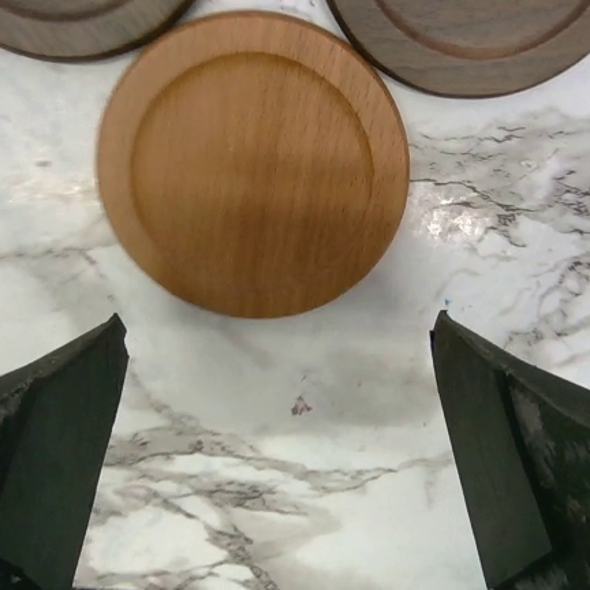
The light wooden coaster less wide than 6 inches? yes
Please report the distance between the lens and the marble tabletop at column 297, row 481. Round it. 8 inches from the camera.
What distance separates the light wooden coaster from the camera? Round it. Approximately 6 inches.
